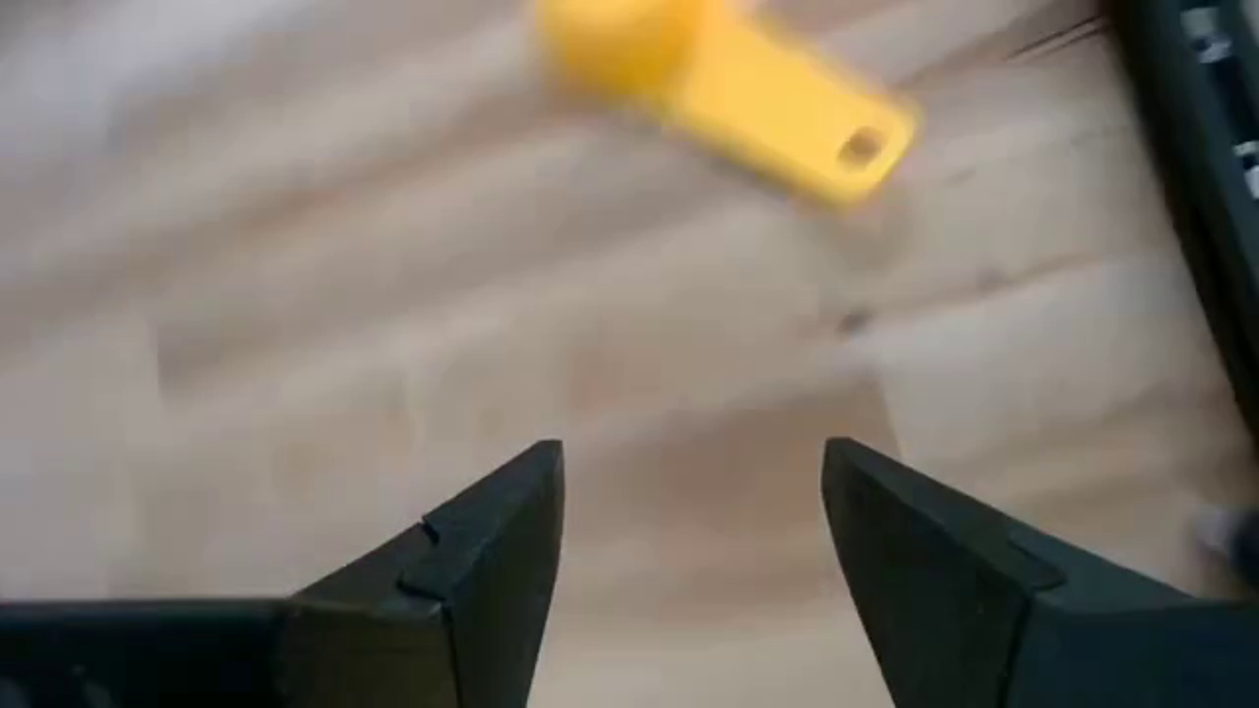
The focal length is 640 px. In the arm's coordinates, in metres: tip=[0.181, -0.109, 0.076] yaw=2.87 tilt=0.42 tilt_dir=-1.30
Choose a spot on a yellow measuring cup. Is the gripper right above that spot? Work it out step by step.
Yellow measuring cup: at (719, 77)
Going straight down, the gripper lands at: (739, 417)
Gap right in the image ≈ -0.006 m
Gap up in the image ≈ 0.105 m
Image right, in the arm's axes = (cos(yaw), sin(yaw)) = (cos(2.87), sin(2.87)) = (-0.963, 0.268)
Image up, in the arm's axes = (-sin(yaw), cos(yaw)) = (-0.268, -0.963)
Move = gap right · image right + gap up · image up = -0.006 · (-0.963, 0.268) + 0.105 · (-0.268, -0.963) = (-0.022, -0.103) m
Goal = tip + move = (0.181, -0.109) + (-0.022, -0.103) = (0.159, -0.212) m
Distance to move = √((-0.022)² + (-0.103)²) = 0.105 m
Lined up (within 0.02 m)? 0.105 ≥ 0.02, so no
